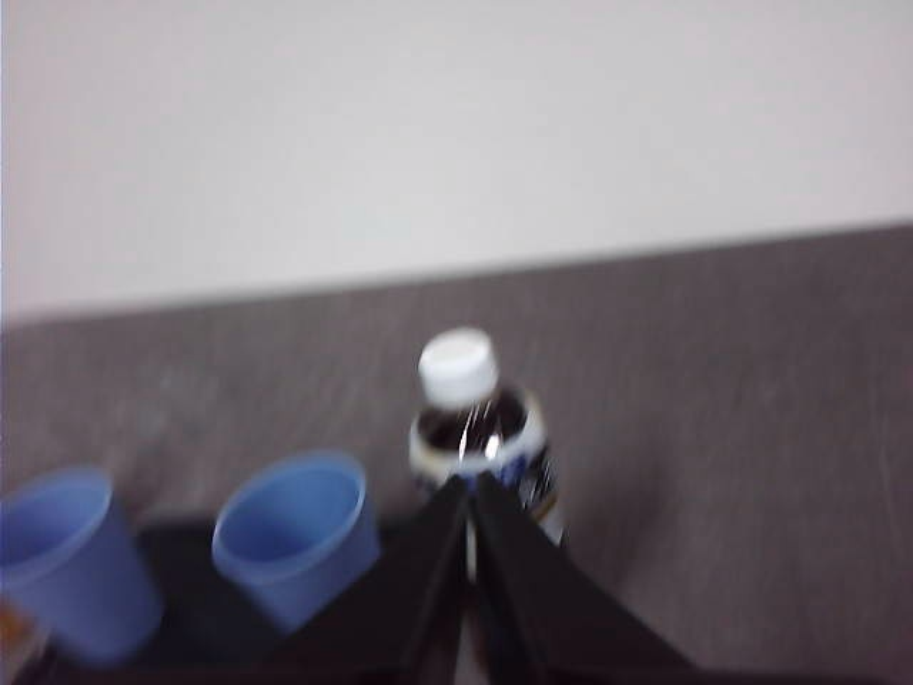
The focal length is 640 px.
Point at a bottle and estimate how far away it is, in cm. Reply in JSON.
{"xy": [480, 424], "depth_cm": 26.7}
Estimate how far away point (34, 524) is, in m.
0.408
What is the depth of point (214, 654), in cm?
40.5
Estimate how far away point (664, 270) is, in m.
0.706
